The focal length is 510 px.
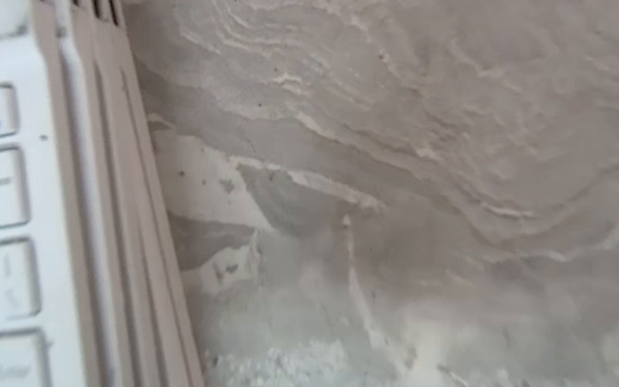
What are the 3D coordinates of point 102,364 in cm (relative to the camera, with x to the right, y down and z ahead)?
(-4.4, 3.3, 11.6)

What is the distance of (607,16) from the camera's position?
0.11m

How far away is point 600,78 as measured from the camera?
0.371ft

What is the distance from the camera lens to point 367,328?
13.1cm

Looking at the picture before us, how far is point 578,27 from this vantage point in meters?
0.11

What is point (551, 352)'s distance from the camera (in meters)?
0.12

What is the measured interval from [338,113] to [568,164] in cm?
5.6

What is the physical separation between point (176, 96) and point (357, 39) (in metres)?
0.05

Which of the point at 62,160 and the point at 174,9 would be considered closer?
the point at 62,160

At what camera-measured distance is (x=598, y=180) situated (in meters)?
0.12

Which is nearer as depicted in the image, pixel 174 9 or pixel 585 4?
pixel 585 4

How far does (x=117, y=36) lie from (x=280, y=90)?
4.4 centimetres

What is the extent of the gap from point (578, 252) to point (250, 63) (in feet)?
0.30

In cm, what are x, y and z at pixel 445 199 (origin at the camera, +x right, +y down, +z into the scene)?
(3.3, 0.1, 12.4)

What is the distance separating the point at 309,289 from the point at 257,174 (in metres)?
0.03

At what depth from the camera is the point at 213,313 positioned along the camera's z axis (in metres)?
0.14

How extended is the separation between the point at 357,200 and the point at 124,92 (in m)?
0.06

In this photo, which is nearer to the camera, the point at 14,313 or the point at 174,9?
the point at 14,313

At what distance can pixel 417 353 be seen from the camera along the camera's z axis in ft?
0.42

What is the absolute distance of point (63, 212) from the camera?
0.11m

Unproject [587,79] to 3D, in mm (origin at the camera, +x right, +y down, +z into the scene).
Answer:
(65, -25, 114)
